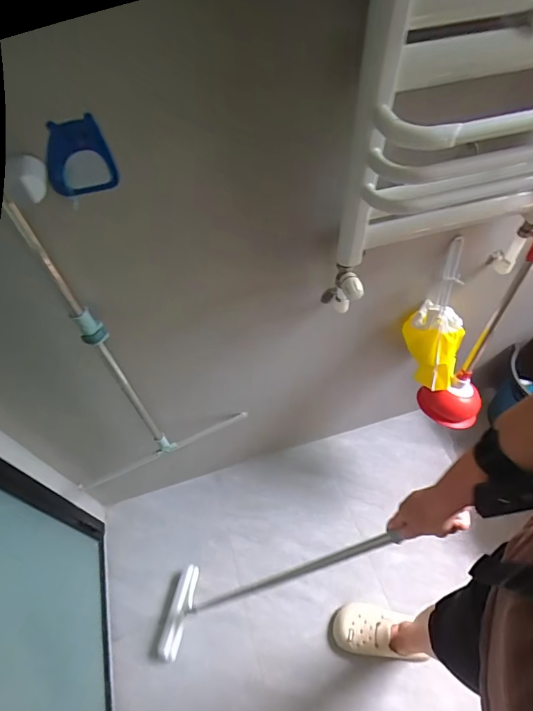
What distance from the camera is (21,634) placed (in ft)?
3.948

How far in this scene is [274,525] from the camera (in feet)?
4.237

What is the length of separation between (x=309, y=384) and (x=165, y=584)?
29.14 inches

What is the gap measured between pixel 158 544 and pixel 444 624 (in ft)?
2.726

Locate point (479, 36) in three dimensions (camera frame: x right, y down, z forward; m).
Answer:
(0.270, -0.404, 0.508)

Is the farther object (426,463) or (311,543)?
(426,463)

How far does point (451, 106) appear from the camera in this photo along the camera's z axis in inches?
24.22

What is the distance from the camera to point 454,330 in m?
0.959

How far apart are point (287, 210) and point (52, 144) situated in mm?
397

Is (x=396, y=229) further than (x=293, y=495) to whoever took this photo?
No

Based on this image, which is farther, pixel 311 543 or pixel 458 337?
pixel 311 543

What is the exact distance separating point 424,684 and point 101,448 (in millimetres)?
1029

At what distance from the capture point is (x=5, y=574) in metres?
1.216

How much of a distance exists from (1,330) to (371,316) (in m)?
0.809

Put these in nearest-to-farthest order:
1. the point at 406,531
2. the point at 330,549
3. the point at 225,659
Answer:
the point at 406,531
the point at 225,659
the point at 330,549

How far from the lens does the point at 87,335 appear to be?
0.695 metres

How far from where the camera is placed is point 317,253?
0.868m

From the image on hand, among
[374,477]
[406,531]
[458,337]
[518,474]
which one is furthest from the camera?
[374,477]

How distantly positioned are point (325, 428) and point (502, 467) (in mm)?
1017

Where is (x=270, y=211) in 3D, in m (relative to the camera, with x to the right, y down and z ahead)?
(0.007, -0.273, 0.760)

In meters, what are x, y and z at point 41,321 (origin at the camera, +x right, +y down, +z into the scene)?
(-0.412, -0.062, 0.732)

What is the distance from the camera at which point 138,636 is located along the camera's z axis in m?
1.116

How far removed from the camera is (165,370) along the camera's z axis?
1127 mm
